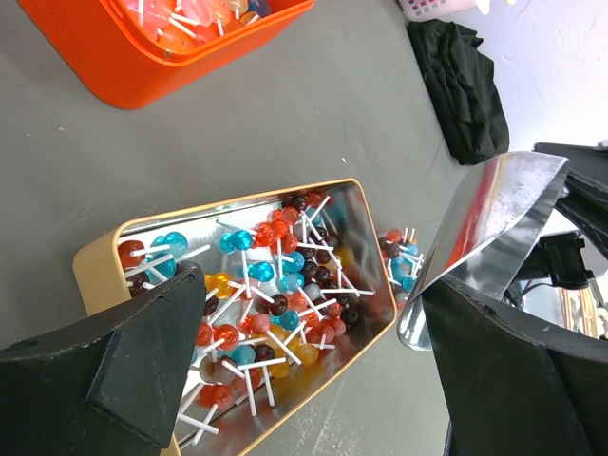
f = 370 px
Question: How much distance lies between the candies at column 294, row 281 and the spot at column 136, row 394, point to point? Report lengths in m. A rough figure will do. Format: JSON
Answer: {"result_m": 0.18}

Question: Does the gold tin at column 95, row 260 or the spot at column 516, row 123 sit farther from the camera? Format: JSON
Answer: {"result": "spot at column 516, row 123"}

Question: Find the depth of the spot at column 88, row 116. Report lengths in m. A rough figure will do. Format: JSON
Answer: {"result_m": 0.20}

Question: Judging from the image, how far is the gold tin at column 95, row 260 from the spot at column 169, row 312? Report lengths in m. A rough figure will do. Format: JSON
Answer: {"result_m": 0.06}

